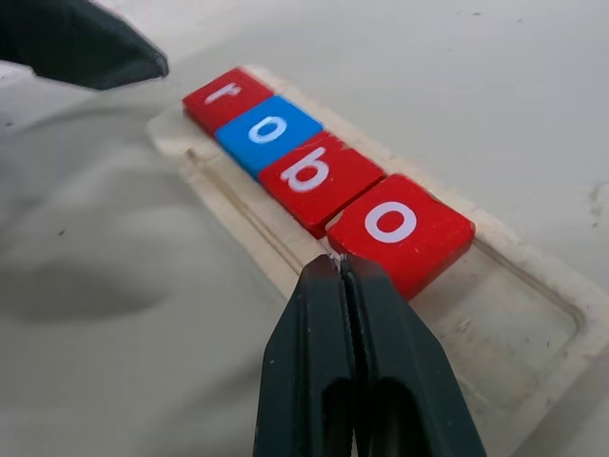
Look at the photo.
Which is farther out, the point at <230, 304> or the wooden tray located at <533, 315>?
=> point at <230, 304>
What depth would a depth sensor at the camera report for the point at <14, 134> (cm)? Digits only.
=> 18.3
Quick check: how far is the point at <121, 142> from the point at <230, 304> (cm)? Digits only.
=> 10.0
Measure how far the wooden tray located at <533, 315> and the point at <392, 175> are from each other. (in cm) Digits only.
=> 5.4
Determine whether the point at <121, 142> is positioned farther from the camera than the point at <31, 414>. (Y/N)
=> Y
